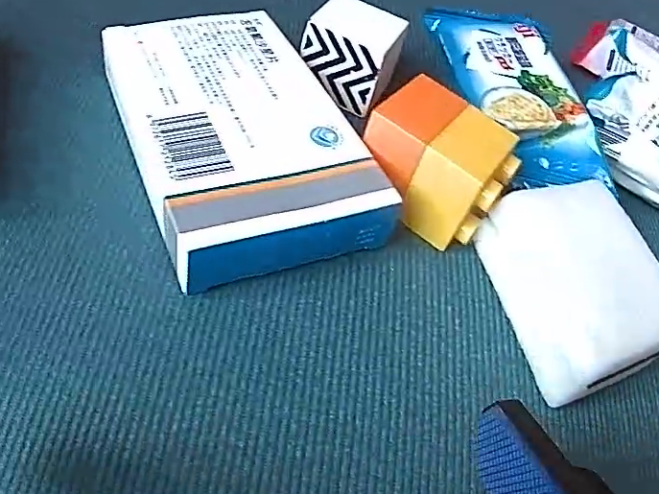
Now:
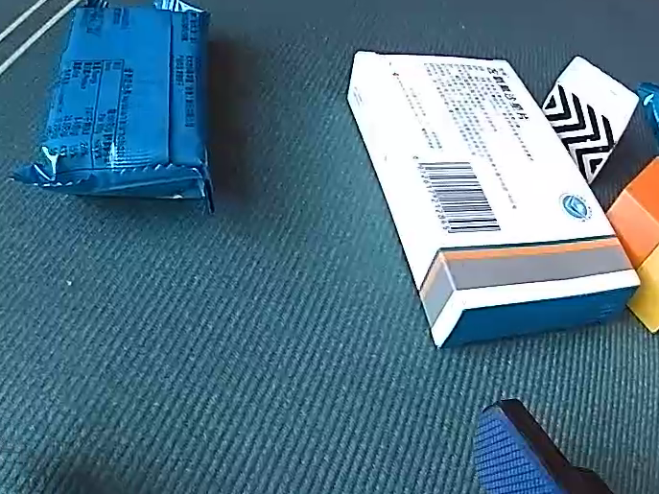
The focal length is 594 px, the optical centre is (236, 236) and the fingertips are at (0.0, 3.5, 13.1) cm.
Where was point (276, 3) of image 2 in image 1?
out of view
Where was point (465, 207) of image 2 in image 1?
[197, 155]
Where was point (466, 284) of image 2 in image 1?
[191, 226]
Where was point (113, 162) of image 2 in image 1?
out of view
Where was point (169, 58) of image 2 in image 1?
out of view
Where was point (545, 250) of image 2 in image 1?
[284, 183]
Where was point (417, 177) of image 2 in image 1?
[150, 134]
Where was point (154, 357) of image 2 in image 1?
out of view
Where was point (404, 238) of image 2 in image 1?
[151, 196]
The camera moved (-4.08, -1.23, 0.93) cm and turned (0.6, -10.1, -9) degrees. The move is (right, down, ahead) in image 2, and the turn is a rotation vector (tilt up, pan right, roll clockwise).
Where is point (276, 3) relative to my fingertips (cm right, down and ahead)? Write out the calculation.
In image 1: out of view, so can't triangulate
Estimated depth ≈ 25.0 cm
Right of the camera ≈ 1.8 cm
Down from the camera ≈ -10.4 cm
Offset = (right, down, depth) - fingertips = (1.8, -10.4, 25.0) - (0.0, 3.5, 13.1) = (1.8, -13.9, 11.9) cm
Between the fingers? no
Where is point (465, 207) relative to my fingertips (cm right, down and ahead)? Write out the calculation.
In image 1: (197, 155)
Lens distortion: too large to triangulate
Estimated depth ≈ 15.2 cm
Right of the camera ≈ 6.2 cm
Down from the camera ≈ -0.8 cm
Offset = (right, down, depth) - fingertips = (6.2, -0.8, 15.2) - (0.0, 3.5, 13.1) = (6.2, -4.3, 2.1) cm
Between the fingers? no
